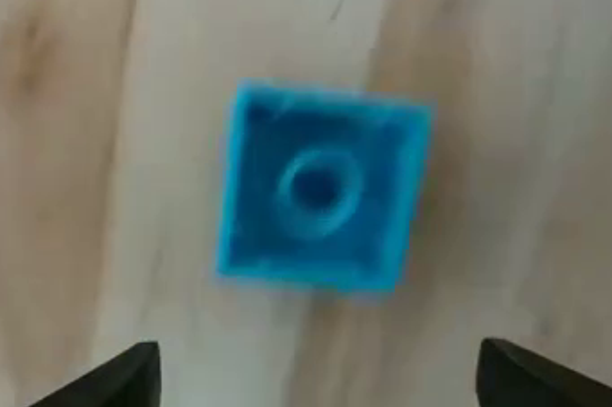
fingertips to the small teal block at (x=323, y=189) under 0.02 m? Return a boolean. False
